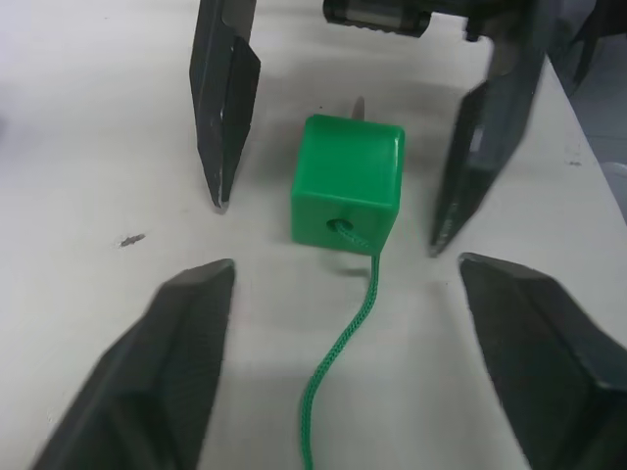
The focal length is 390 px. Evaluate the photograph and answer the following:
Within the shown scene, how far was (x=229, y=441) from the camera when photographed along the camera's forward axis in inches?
3.62

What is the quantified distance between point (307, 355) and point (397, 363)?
0.024 metres

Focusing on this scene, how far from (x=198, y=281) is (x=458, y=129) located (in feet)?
0.278

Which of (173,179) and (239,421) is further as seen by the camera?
(173,179)

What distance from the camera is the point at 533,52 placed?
98 mm

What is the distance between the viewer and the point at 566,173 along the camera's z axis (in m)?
0.140

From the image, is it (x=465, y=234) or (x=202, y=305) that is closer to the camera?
(x=202, y=305)

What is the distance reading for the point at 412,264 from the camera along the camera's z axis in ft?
0.387

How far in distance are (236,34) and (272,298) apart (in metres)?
0.077

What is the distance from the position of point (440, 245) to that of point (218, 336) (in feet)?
0.229

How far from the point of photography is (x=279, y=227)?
12.3cm

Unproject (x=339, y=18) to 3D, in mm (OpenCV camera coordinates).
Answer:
(8, -67, 119)

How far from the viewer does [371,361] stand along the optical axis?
10.3cm

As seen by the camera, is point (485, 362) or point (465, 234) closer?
point (485, 362)

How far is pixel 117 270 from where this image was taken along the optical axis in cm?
11.4

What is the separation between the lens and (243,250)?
119 millimetres

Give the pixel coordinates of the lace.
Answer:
(331, 353)

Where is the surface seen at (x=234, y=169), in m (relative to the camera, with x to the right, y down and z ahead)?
(-0.025, -0.020, 0.123)
